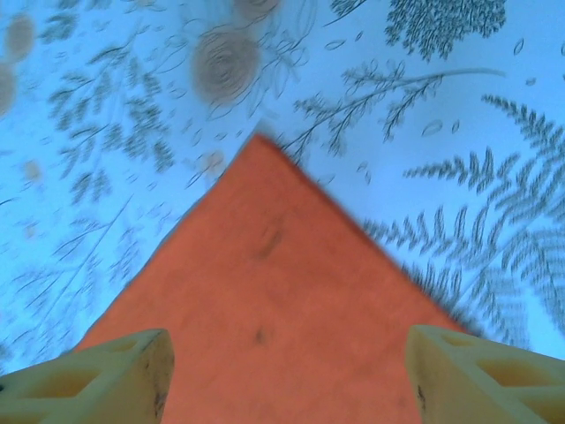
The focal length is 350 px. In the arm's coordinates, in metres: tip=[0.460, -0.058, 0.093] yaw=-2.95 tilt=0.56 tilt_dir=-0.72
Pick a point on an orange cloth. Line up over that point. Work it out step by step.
Orange cloth: at (287, 314)
Where the gripper would land: (344, 285)
Gap right in the image ≈ -0.030 m
Gap up in the image ≈ -0.017 m
Image right, in the arm's axes = (cos(yaw), sin(yaw)) = (cos(-2.95), sin(-2.95)) = (-0.982, -0.190)
Image up, in the arm's axes = (-sin(yaw), cos(yaw)) = (0.190, -0.982)
Move = gap right × image right + gap up × image up = -0.030 × (-0.982, -0.190) + (-0.017) × (0.190, -0.982) = (0.026, 0.022) m
New position = tip + move = (0.460, -0.058) + (0.026, 0.022) = (0.486, -0.036) m
Distance to move = √(0.026² + 0.022²) = 0.034 m
Lined up before the move (within 0.02 m)? 0.034 ≥ 0.02, so no
